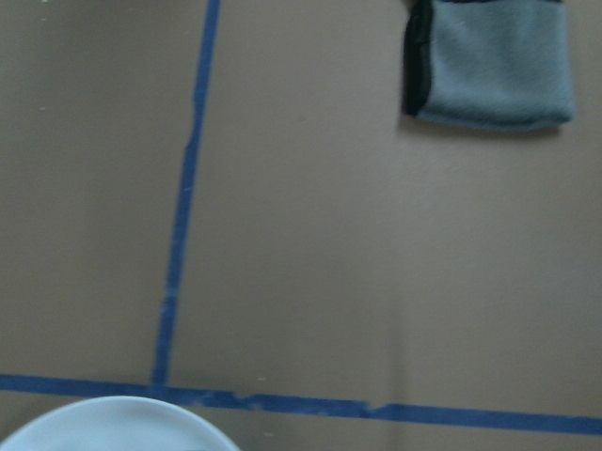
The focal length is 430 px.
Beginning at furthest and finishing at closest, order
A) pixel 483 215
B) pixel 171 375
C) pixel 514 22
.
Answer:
pixel 514 22 → pixel 483 215 → pixel 171 375

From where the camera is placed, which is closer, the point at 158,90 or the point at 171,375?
the point at 171,375

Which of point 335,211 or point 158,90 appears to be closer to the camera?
point 335,211

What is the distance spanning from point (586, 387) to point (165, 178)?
1.013ft

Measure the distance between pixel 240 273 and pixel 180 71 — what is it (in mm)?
159

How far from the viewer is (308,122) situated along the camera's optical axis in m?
0.314

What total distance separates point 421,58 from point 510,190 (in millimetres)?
113

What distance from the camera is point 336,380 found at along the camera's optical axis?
0.901ft

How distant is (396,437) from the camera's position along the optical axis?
0.266 m

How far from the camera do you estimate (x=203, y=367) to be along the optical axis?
27.8 cm

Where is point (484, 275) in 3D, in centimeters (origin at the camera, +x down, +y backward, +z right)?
(3.4, -28.9, 12.1)

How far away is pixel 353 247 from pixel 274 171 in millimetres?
77

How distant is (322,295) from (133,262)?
129 millimetres

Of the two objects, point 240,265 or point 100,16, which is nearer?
point 240,265

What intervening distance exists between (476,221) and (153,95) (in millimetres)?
248

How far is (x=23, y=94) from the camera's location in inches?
12.67

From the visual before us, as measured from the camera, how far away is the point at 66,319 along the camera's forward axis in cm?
28.6

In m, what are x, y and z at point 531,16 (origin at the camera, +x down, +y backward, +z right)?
(-0.155, -0.324, 0.172)

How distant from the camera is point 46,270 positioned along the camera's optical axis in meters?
0.294

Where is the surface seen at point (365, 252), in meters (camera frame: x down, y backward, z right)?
(0.019, -0.293, 0.043)

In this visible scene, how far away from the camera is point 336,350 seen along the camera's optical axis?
27.9cm

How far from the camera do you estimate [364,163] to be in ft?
1.006

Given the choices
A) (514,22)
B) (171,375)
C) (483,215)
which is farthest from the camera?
(514,22)
